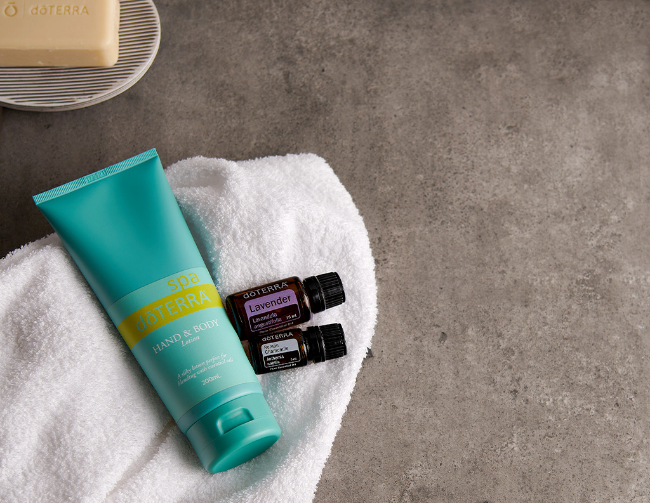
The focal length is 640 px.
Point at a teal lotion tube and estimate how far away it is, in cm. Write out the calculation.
Pixel: (164, 305)
Edges: (91, 175), (249, 458)
Size in the image = √((249 − 91)² + (458 − 175)²) = 324 px
True size ≈ 19.0 cm
Distance = focal length × true size ÷ size in the image = 640 × 19.0 ÷ 324 = 37.5 cm
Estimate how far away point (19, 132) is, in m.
0.492
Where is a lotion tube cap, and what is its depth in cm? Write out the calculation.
Pixel: (234, 432)
Edges: (197, 452), (272, 413)
Size in the image = √((272 − 197)² + (452 − 413)²) = 85 px
True size ≈ 4.8 cm
Distance = focal length × true size ÷ size in the image = 640 × 4.8 ÷ 85 = 36.1 cm
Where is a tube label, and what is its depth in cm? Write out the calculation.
Pixel: (182, 339)
Edges: (148, 285), (217, 391)
Size in the image = √((217 − 148)² + (391 − 285)²) = 126 px
True size ≈ 7.3 cm
Distance = focal length × true size ÷ size in the image = 640 × 7.3 ÷ 126 = 37.1 cm
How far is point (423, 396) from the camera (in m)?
0.470
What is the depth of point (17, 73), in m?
0.472
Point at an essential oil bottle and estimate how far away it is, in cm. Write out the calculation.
Pixel: (282, 303)
Edges: (229, 318), (343, 287)
Size in the image = √((343 − 229)² + (318 − 287)²) = 118 px
True size ≈ 7.2 cm
Distance = focal length × true size ÷ size in the image = 640 × 7.2 ÷ 118 = 39.1 cm
